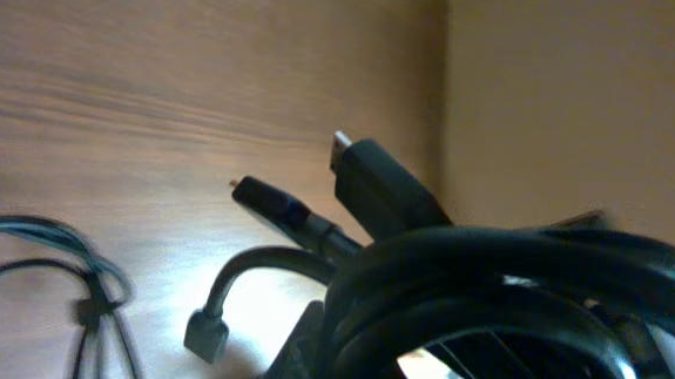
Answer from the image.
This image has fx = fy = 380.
What distance separates the spot at (472, 42) from the camera, in mm? 910
does the camera sit more than 200 mm from the spot at (257, 228) yep
Which is farther away in this picture, the spot at (483, 105) or the spot at (121, 334)? spot at (483, 105)
Tell me by how much the spot at (511, 59) is farther from the camera than the spot at (28, 143). (in mm) 553
How far into the scene is the spot at (271, 1), counting from the camera, in mm? 488
